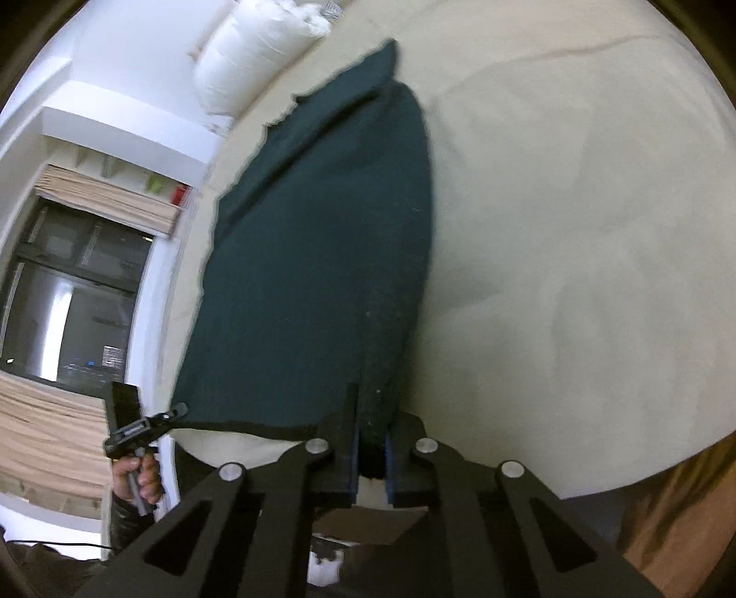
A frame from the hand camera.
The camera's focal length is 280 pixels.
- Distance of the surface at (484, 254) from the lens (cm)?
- 13.8 cm
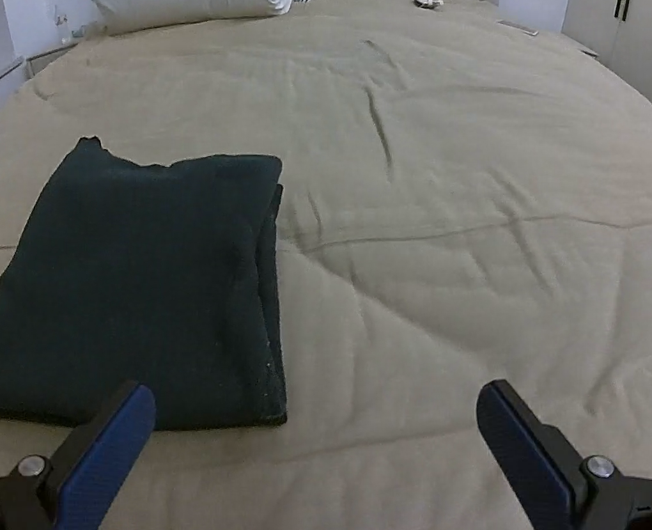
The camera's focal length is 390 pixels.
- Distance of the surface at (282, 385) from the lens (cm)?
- 21.7 cm
